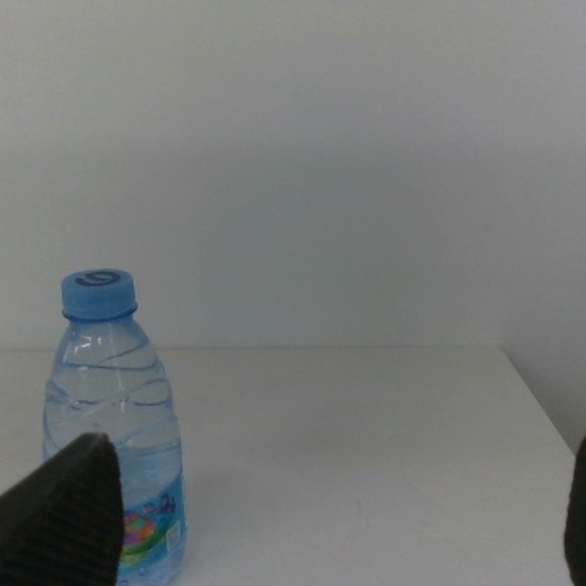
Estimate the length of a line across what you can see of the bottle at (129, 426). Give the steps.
Actual span ≈ 5.9 cm
Endpoints: (45, 436), (176, 422)
Apparent span = √((176 - 45)² + (436 - 422)²) = 132 px
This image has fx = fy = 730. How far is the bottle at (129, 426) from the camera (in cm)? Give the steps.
Distance = focal length · actual span / apparent span = 730 · 5.9 / 132 = 32.6 cm
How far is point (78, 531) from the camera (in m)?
0.10
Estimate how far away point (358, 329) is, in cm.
65.0
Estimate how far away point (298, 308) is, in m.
0.64
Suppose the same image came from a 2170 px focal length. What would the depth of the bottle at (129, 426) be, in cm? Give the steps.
Distance = focal length · actual span / apparent span = 2170 · 5.9 / 132 = 97.0 cm
